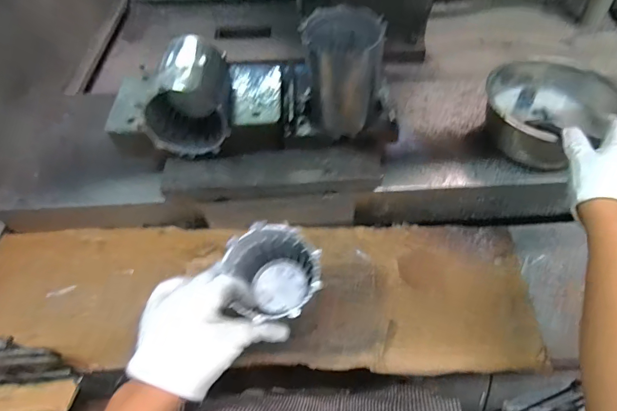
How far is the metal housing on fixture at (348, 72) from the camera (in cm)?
48.6
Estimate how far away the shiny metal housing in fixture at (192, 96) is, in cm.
49.2
